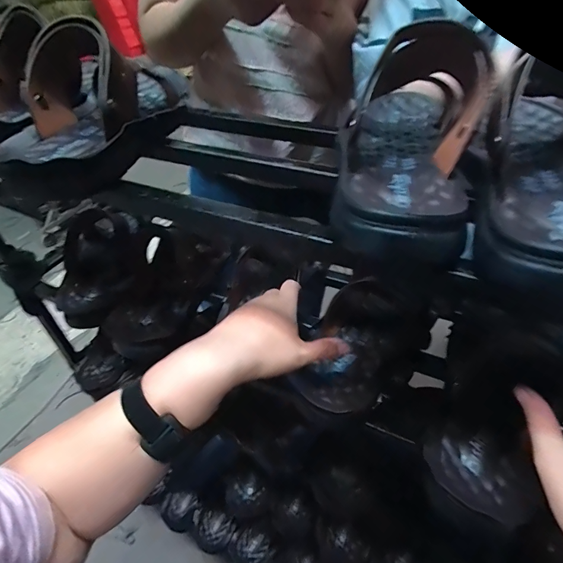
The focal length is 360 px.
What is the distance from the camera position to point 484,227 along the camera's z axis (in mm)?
231

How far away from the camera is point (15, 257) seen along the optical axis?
0.56 meters

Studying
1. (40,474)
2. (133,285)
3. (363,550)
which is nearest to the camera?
(40,474)

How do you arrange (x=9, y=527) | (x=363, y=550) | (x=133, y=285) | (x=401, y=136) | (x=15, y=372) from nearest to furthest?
(x=9, y=527), (x=401, y=136), (x=133, y=285), (x=363, y=550), (x=15, y=372)

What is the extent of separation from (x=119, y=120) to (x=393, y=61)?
0.855ft

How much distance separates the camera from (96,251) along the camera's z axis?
604 mm

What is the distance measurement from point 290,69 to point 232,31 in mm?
106

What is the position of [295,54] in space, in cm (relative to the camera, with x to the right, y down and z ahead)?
(2.3, -36.8, 58.7)

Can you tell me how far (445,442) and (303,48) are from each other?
0.58 m

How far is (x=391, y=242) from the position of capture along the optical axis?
9.29 inches

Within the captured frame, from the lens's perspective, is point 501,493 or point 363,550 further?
point 363,550

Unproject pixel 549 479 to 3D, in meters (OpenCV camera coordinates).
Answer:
(0.177, 0.131, 0.242)

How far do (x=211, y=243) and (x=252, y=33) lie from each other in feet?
1.08

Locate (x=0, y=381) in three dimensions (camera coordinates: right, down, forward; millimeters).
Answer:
(-1033, 366, 1333)

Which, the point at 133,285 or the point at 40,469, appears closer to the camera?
the point at 40,469

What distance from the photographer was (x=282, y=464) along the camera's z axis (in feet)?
2.00

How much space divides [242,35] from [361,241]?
0.49 meters

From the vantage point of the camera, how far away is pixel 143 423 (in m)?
0.31

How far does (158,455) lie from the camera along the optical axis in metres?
0.32

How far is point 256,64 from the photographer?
604mm

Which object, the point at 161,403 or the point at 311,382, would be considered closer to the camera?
the point at 161,403

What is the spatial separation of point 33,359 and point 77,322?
1173 mm

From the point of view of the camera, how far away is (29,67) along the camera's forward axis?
348mm
